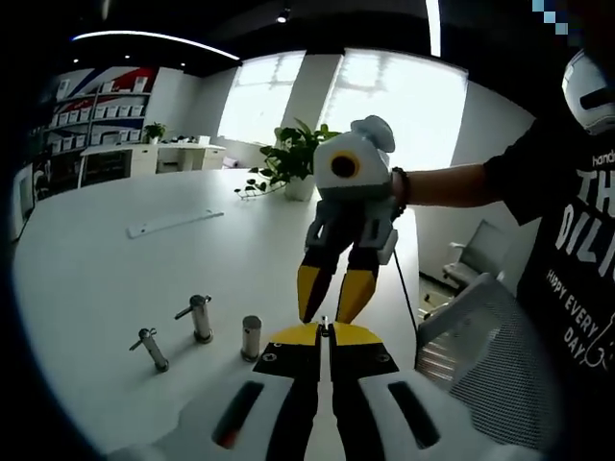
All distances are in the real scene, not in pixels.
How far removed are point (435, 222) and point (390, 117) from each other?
136.6 cm

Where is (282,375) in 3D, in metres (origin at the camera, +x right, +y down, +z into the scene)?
(-0.014, 0.054, 0.063)

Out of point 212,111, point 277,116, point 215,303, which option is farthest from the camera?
point 212,111

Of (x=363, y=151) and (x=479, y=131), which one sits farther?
(x=479, y=131)

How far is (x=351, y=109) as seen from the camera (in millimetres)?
2267

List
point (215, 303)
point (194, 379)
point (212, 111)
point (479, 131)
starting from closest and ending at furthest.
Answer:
point (194, 379) < point (215, 303) < point (479, 131) < point (212, 111)

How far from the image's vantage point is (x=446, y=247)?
2065 mm

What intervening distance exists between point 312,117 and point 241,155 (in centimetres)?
153.2

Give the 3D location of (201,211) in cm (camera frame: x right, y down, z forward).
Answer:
(-34.8, -6.5, 51.8)

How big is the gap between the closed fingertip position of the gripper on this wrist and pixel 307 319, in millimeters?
41

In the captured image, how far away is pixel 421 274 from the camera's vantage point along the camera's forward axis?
7.414 ft

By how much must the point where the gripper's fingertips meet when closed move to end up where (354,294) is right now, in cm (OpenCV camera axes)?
(2.2, -1.3, 3.3)

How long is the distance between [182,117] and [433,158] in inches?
218.46

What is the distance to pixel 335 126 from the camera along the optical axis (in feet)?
7.94

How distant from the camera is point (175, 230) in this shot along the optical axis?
1.284 feet

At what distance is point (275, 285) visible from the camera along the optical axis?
343mm

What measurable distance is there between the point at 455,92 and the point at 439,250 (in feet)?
6.51

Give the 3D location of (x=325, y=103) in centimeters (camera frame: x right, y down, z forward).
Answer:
(6.2, -177.8, 235.7)

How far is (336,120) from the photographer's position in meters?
2.40

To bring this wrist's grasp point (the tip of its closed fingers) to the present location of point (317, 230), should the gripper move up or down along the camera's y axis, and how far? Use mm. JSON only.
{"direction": "up", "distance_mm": 61}

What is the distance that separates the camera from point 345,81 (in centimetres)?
218.5

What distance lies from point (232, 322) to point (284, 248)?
0.25 metres

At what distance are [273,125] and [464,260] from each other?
3259mm

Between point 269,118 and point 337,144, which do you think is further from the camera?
point 269,118

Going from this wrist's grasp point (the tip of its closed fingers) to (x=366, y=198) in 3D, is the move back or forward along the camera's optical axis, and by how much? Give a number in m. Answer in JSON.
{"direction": "forward", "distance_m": 0.083}

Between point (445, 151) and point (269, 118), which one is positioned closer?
point (445, 151)

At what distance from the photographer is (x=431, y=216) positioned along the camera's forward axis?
6.866 feet
